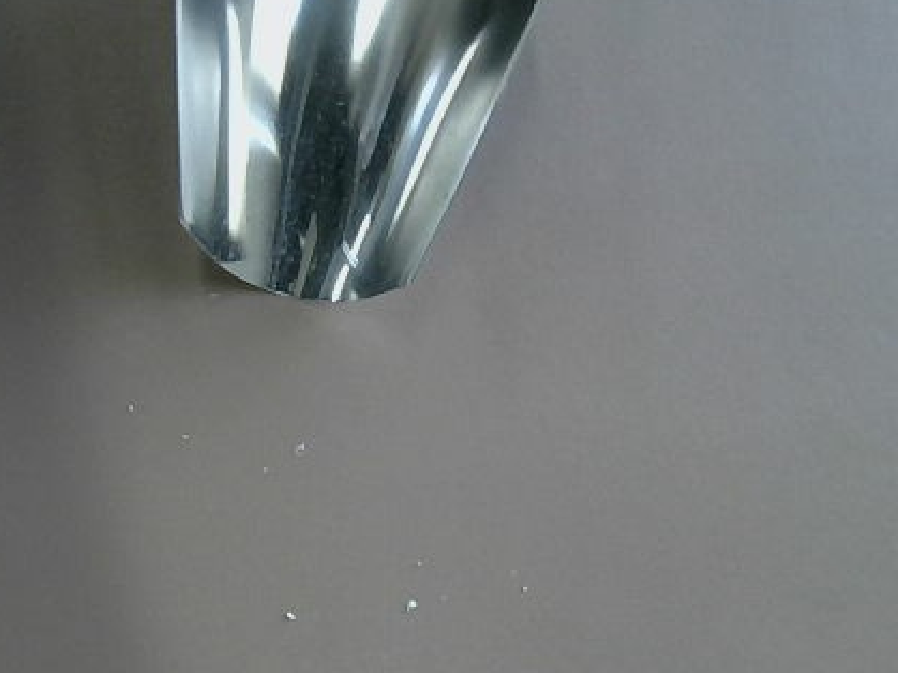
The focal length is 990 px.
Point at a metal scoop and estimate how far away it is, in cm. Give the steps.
Location: (343, 58)
Opposite edges: (181, 118), (487, 118)
Size in the image = 487 - 181 = 306 px
Actual size ~ 8.4 cm
Distance = focal length * actual size / size in the image = 990 * 8.4 / 306 = 27.2 cm
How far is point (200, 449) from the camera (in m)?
0.308
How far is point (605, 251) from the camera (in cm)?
30.9
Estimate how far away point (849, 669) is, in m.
0.335
